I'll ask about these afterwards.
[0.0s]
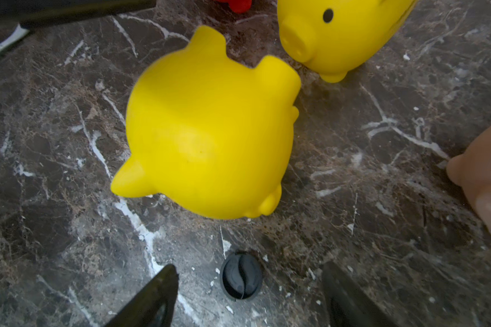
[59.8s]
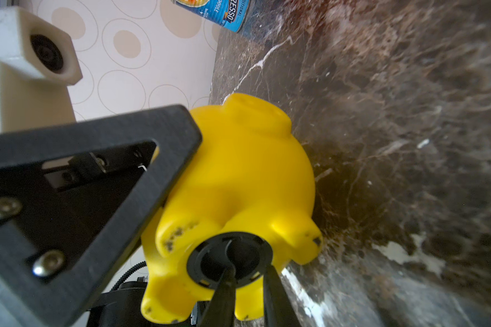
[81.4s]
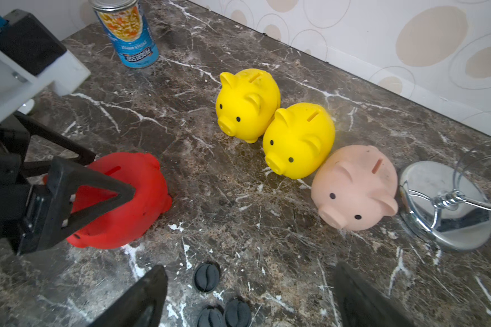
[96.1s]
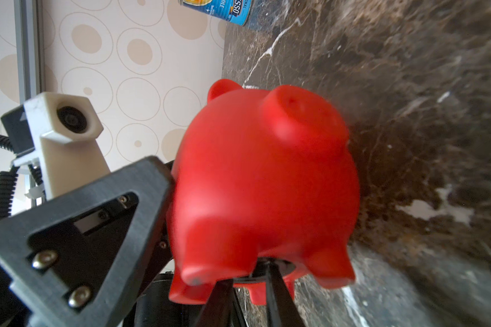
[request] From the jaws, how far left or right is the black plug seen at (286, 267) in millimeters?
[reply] To line the gripper up with the black plug seen at (286, 267), it needs to move 17 millimeters right.
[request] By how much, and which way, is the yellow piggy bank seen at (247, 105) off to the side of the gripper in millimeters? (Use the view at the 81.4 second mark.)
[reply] The lateral offset of the yellow piggy bank seen at (247, 105) from the gripper fingertips is 4 millimeters left.
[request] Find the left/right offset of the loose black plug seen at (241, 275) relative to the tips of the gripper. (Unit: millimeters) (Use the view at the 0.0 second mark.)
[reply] With respect to the gripper tips, the lateral displacement of the loose black plug seen at (241, 275) is 8 millimeters left.
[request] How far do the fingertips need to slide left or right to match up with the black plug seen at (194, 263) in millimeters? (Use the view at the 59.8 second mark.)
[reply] The TCP must translate sideways to align with the black plug seen at (194, 263), by 24 millimeters left.
